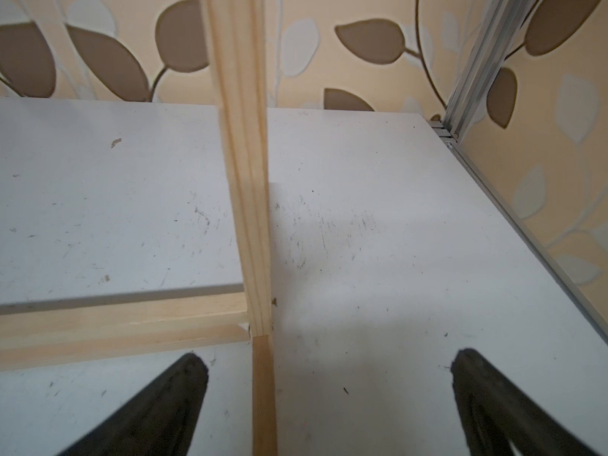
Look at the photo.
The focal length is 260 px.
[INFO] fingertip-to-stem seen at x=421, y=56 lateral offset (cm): right by 13.9
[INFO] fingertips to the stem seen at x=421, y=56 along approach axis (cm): 37.8
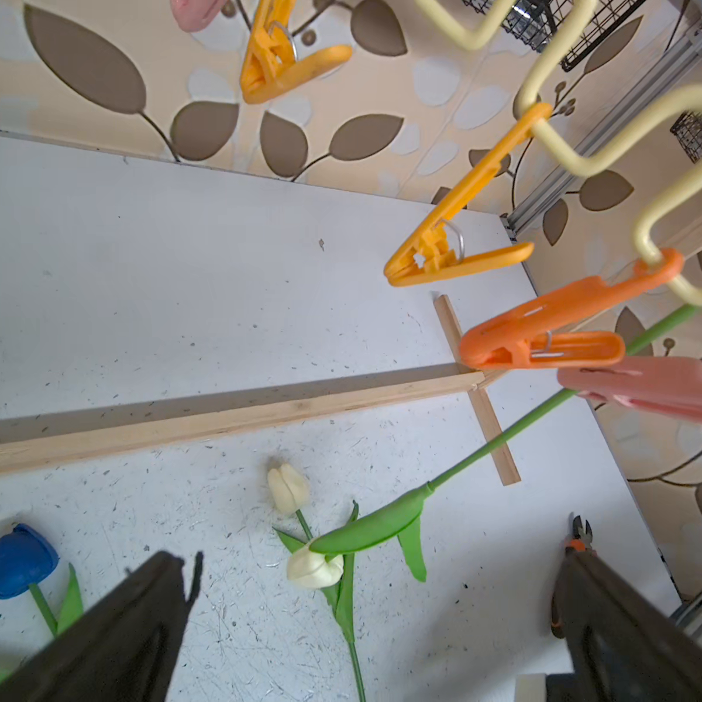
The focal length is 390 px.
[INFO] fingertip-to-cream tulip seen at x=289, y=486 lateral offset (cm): left by 8.6
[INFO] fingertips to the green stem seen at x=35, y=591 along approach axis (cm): 11.4
